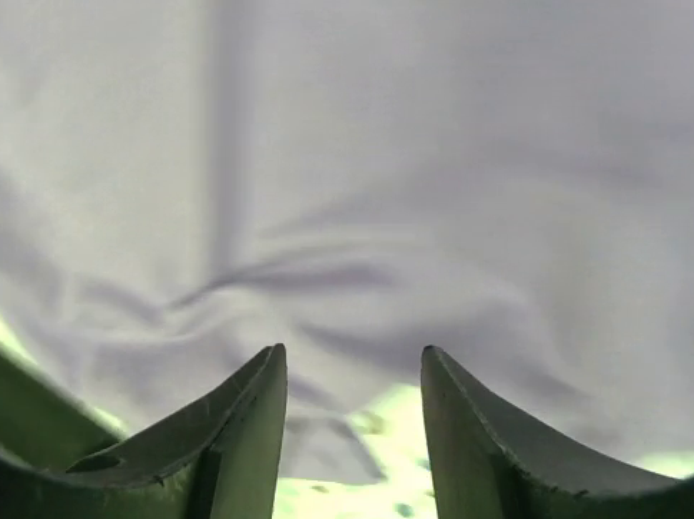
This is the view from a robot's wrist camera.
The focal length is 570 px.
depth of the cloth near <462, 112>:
18.8 cm
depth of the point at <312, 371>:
27.9 cm
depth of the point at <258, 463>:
10.6 cm
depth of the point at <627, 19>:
16.1 cm
